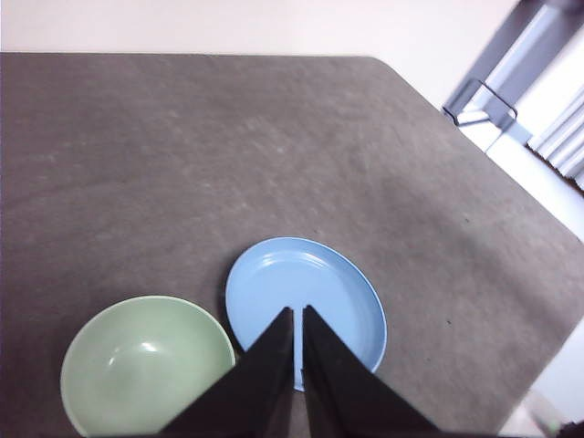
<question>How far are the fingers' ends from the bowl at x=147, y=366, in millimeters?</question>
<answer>328 mm</answer>
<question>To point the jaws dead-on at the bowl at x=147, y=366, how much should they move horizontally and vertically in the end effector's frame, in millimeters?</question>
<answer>145 mm to the left / 199 mm down</answer>
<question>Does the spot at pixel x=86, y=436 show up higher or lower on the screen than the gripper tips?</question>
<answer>lower</answer>
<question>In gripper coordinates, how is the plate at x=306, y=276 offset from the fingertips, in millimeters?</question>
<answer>8 mm to the right / 185 mm down / 371 mm forward</answer>
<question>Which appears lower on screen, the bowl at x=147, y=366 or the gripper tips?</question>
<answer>the bowl at x=147, y=366</answer>
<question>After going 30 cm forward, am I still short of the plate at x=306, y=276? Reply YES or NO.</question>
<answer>YES</answer>
